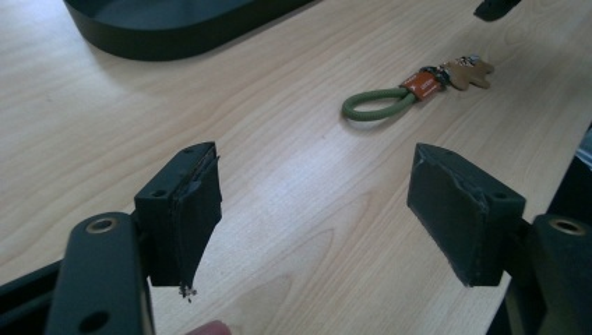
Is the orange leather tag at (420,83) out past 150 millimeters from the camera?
Yes
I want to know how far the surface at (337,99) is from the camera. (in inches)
Roughly 10.0 inches.
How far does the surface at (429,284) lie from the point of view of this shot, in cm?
Close to 18.0 centimeters.
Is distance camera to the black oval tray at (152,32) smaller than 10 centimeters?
No
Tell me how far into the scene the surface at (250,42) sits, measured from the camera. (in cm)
Close to 27.9 centimeters.
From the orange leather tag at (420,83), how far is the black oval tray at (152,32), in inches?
Just about 8.7 inches.
